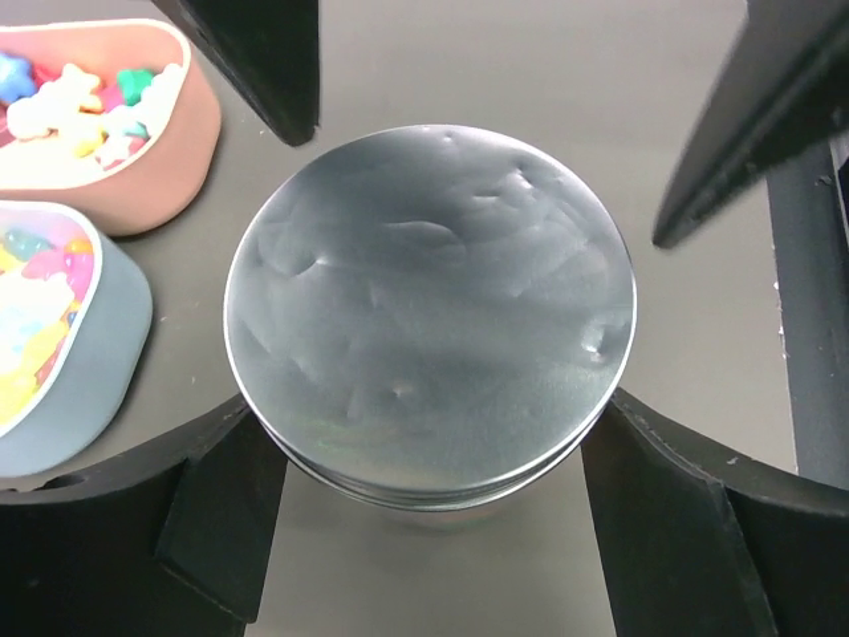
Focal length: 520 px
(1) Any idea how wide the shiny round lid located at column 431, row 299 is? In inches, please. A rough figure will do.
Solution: Just about 3 inches.
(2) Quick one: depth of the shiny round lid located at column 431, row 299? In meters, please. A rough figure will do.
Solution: 0.10 meters from the camera.
